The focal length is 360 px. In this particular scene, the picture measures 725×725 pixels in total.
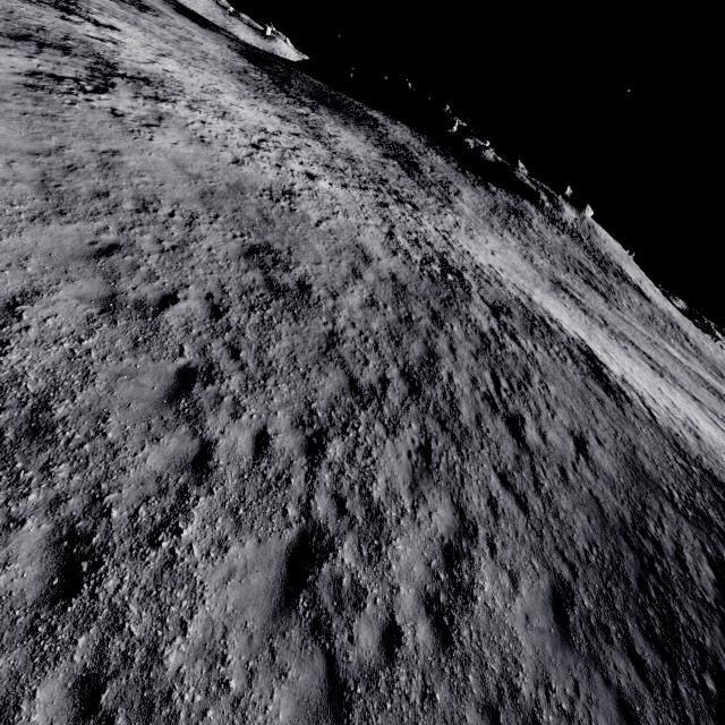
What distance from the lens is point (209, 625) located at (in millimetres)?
5066

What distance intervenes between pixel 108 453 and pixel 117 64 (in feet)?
68.0

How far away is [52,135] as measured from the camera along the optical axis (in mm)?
10445

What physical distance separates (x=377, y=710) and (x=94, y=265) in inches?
393

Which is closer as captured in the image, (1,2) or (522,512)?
(522,512)

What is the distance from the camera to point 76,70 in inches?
552

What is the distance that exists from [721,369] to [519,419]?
67285 mm

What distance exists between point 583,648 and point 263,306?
419 inches

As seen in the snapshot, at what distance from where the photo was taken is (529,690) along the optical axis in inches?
251

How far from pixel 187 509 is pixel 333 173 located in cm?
2320

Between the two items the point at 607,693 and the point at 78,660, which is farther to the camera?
the point at 607,693

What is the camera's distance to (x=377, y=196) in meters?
25.7

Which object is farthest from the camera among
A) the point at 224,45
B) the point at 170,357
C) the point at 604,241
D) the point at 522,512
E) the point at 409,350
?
the point at 604,241

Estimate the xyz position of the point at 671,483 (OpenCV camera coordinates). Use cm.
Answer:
(1147, 448, 1347)

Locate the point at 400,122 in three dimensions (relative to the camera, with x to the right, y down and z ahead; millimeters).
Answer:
(7564, -47753, 72250)

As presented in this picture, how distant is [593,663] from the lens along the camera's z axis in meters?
7.22

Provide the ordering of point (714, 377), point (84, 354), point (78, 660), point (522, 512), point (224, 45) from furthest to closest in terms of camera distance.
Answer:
point (224, 45) → point (714, 377) → point (522, 512) → point (84, 354) → point (78, 660)

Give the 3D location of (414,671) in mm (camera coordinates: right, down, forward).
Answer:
(828, 4956, 5820)

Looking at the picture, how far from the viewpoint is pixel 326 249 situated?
14.1 m

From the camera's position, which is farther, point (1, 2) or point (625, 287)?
point (625, 287)

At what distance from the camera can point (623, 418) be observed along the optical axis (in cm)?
1600

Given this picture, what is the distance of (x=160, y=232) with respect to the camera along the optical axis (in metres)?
9.93

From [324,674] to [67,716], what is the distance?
3067mm
